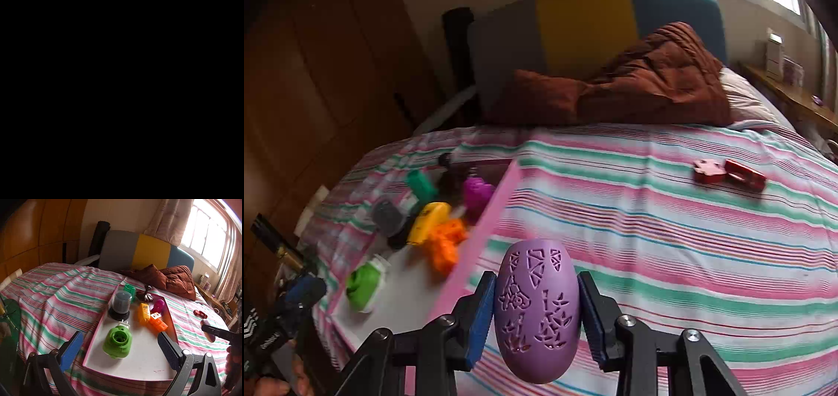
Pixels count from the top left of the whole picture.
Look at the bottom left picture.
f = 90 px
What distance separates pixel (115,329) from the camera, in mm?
179 mm
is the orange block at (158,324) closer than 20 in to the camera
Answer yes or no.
yes
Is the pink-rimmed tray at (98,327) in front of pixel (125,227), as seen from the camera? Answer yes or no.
yes
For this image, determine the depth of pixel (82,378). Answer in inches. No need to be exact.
4 in
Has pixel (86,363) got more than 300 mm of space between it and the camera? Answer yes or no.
no
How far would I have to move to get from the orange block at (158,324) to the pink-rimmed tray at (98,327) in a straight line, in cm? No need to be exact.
16 cm
